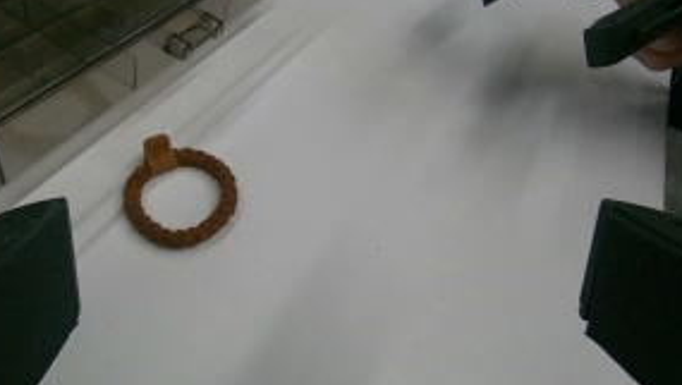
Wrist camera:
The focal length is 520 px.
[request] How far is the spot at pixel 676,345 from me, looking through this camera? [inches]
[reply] The camera is 3.0 inches from the spot at pixel 676,345.
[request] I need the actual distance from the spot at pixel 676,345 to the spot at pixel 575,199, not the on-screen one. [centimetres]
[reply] Best guess: 24.8 centimetres.
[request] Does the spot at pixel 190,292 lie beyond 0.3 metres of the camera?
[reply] no
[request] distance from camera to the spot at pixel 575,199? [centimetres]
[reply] I'd say 30.9 centimetres.
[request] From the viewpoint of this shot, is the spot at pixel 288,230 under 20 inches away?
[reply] yes
